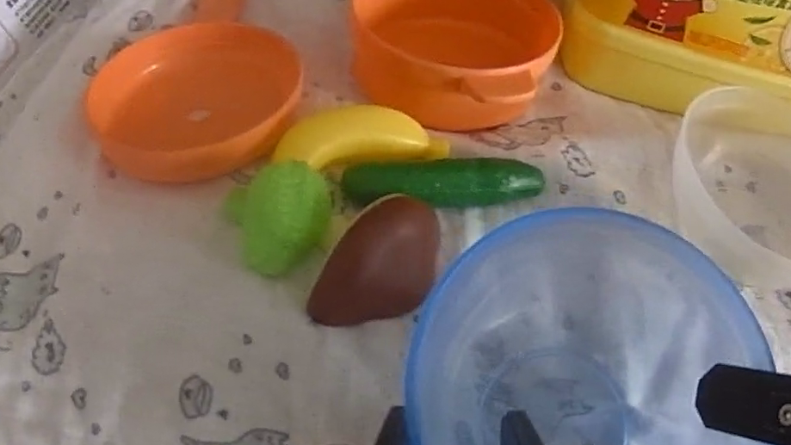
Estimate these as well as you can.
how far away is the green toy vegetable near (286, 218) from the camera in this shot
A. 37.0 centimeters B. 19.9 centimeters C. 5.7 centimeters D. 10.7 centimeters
B
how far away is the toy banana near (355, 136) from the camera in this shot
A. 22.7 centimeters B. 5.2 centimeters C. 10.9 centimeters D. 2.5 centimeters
A
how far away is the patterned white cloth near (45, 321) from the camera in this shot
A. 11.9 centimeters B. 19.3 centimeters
B
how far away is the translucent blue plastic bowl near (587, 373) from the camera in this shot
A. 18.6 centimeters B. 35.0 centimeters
A
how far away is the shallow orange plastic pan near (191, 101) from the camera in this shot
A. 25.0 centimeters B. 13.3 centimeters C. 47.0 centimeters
A
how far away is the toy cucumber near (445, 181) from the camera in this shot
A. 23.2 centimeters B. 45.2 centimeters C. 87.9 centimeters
A
